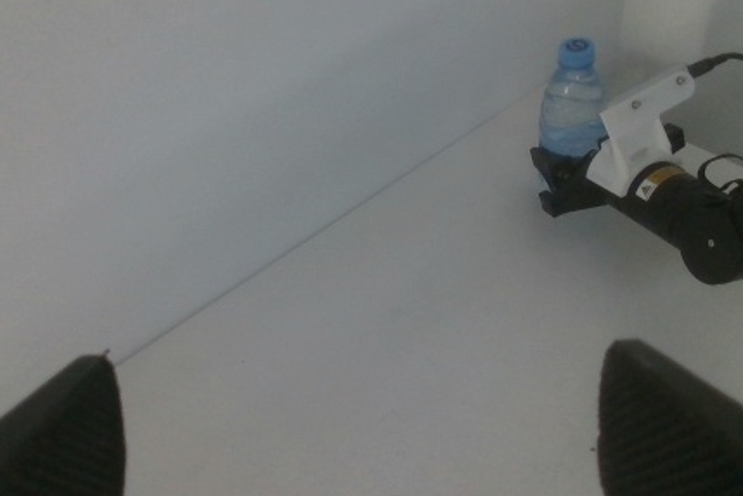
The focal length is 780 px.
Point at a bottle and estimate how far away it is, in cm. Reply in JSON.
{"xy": [570, 125], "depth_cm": 73.4}
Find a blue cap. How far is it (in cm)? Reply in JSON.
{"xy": [579, 49], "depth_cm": 70.3}
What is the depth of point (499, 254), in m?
0.76
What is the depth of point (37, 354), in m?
0.66
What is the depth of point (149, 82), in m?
0.60
